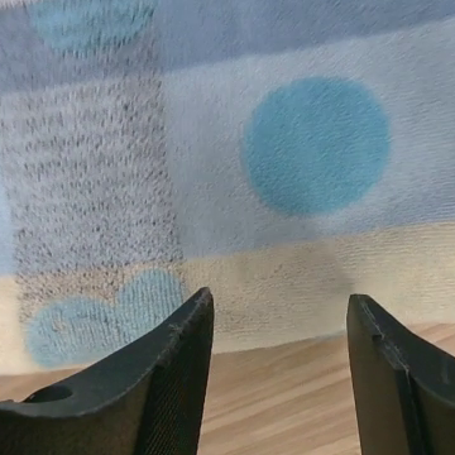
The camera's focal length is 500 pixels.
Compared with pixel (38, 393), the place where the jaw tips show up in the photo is higher.
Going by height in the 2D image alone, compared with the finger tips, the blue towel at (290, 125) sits higher.
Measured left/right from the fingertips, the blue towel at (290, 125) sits 2 mm to the right.
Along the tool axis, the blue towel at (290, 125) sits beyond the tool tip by 56 mm.
